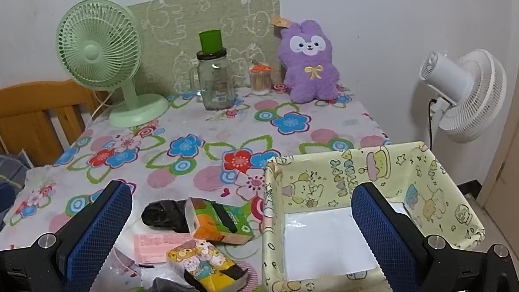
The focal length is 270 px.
the purple plush rabbit width (real) ... 11.7 cm
the purple plush rabbit at (304, 52) → the green fan at (99, 40) length ... 46.7 cm
the green fan depth value ... 49.3 cm
